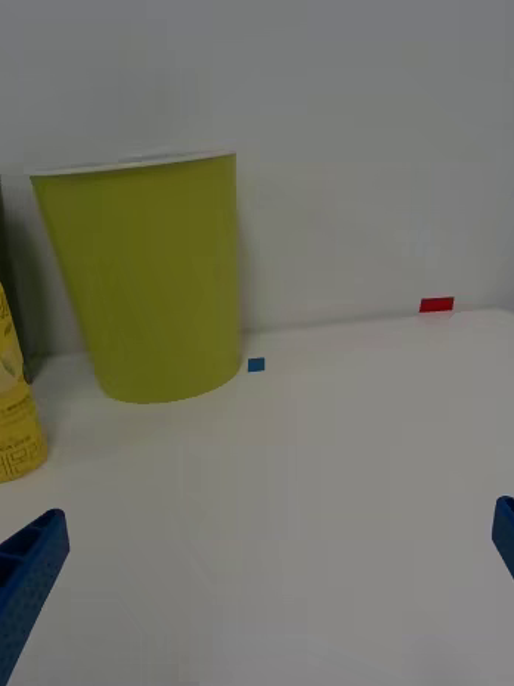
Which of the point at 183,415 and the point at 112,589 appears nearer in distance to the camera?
the point at 112,589

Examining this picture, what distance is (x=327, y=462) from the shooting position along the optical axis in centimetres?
45.2

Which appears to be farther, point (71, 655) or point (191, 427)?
point (191, 427)

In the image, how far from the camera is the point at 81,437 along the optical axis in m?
0.53

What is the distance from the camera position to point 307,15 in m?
0.62

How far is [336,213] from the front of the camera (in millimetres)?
702

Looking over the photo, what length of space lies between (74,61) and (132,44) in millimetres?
64

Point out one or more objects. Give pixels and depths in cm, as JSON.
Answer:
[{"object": "light green bin", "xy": [148, 278], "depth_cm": 52.8}]

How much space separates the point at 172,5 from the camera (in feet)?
2.00

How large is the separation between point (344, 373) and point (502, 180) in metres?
0.32

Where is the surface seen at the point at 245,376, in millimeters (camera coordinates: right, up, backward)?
(-11, -37, -621)

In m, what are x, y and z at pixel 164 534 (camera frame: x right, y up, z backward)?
(-0.062, -0.130, -0.390)

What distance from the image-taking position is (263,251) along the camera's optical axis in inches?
28.27

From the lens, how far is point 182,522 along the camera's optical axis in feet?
1.31

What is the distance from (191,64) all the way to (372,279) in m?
0.33

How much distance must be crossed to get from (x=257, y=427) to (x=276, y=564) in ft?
0.58

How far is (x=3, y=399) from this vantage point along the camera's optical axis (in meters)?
0.46

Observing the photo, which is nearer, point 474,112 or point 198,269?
point 198,269
